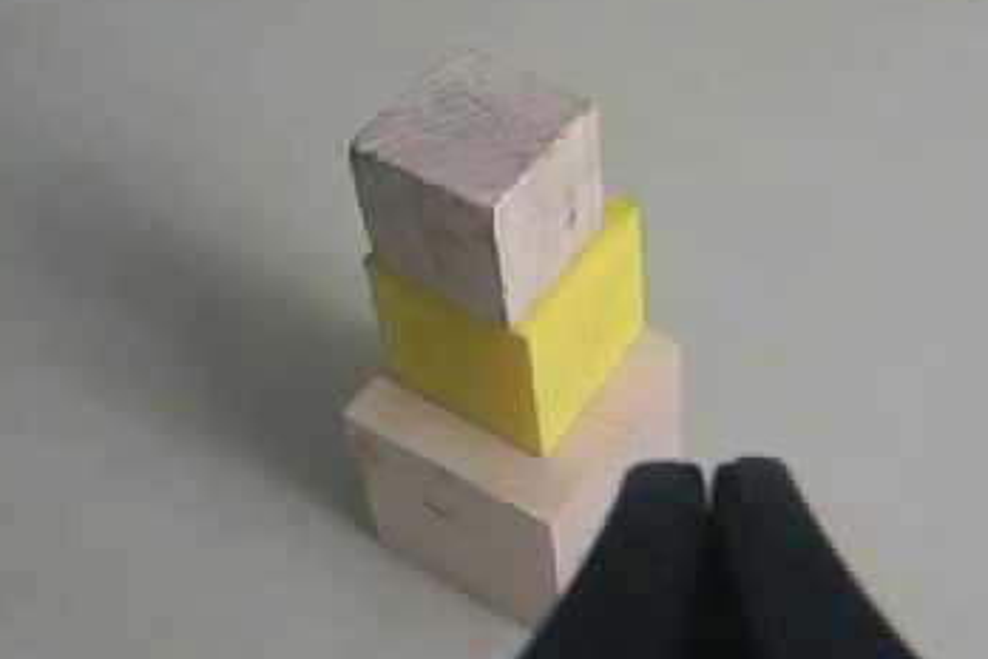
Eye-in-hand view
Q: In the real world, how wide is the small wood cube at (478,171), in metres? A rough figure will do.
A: My estimate is 0.07 metres.
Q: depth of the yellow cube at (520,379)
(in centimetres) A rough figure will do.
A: Roughly 41 centimetres.
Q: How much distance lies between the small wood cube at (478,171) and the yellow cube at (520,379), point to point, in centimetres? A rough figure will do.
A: My estimate is 7 centimetres.
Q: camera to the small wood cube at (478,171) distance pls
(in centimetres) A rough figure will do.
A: About 37 centimetres from the camera.
